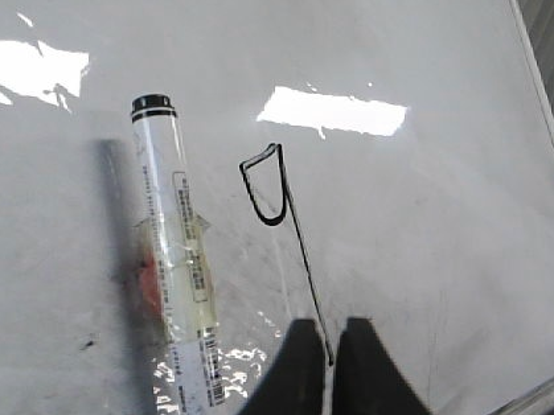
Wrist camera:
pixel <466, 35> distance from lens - 540 millimetres.
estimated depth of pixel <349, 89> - 377 millimetres.
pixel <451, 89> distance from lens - 488 millimetres.
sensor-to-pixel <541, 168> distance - 596 millimetres.
